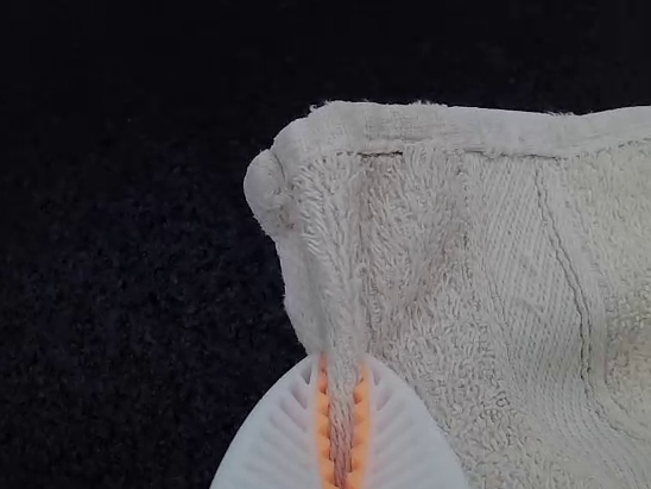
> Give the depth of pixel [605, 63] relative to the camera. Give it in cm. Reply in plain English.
The range from the camera to pixel [605, 63] is 24.1 cm.
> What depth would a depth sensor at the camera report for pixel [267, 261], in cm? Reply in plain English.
The distance between the camera and pixel [267, 261] comes out to 20.3 cm.
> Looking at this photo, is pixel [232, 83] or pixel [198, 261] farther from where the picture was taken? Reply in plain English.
Given pixel [232, 83] and pixel [198, 261], the farther one from the lens is pixel [232, 83].
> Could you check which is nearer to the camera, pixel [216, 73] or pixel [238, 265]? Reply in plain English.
Between pixel [216, 73] and pixel [238, 265], the lens is nearest to pixel [238, 265].
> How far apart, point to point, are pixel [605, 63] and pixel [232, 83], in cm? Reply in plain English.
The 3D distance between pixel [605, 63] and pixel [232, 83] comes to 15.2 cm.
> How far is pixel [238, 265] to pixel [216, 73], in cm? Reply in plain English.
The distance separating pixel [238, 265] and pixel [216, 73] is roughly 8.3 cm.
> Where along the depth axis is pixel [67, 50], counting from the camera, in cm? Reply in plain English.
The photo places pixel [67, 50] at a depth of 25.2 cm.
